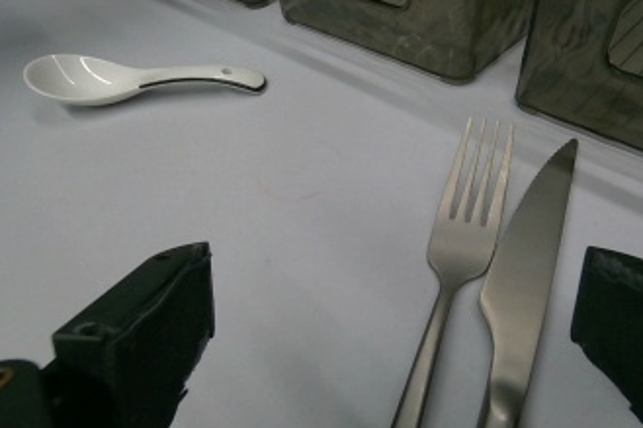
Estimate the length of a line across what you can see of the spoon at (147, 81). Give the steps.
Physical size ≈ 13.4 cm
Edges: (24, 81), (264, 81)
Size in pixels = 264 - 24 = 240 px
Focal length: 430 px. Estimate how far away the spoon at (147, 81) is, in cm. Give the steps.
Depth = focal length · physical size / size in pixels = 430 · 13.4 / 240 = 24.0 cm
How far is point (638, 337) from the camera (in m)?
0.069
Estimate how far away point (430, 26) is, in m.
0.207
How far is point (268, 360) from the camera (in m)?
0.139
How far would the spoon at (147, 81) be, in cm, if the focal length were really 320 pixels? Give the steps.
Depth = focal length · physical size / size in pixels = 320 · 13.4 / 240 = 17.9 cm
